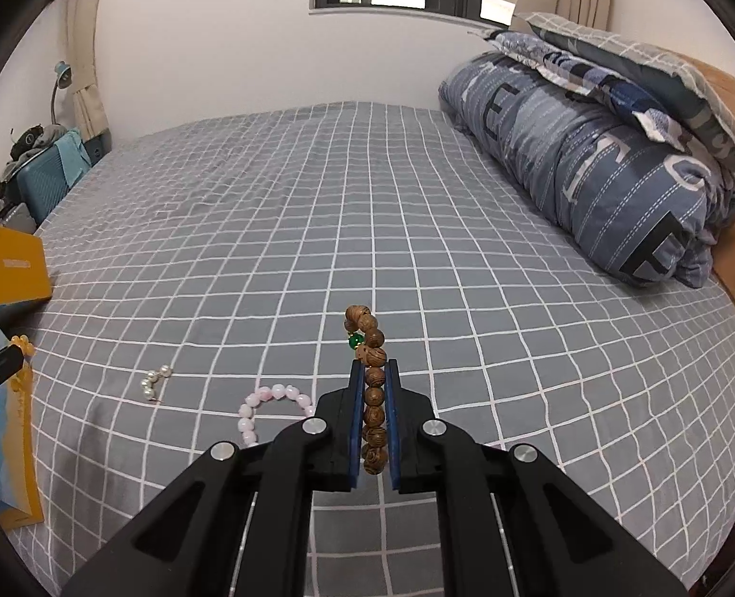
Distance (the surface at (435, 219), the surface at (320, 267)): 0.214 m
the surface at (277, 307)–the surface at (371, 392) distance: 0.228 m
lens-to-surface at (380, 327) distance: 0.287 m
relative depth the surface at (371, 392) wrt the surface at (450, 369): -0.149 m
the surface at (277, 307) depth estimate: 0.305 m
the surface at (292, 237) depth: 0.412 m
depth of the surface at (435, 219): 0.456 m
